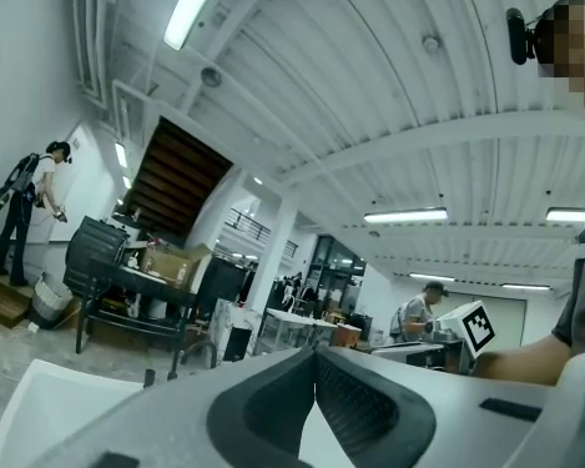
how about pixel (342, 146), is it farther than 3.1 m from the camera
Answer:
No
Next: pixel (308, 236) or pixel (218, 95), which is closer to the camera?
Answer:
Pixel (218, 95)
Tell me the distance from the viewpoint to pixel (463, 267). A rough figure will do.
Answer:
3.4 m
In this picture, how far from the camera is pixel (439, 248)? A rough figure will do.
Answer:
3.3 m
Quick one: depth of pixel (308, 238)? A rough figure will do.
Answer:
5.7 m
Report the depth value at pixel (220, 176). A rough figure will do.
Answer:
3.0 m
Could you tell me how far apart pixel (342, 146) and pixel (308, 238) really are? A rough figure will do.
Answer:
3.8 m
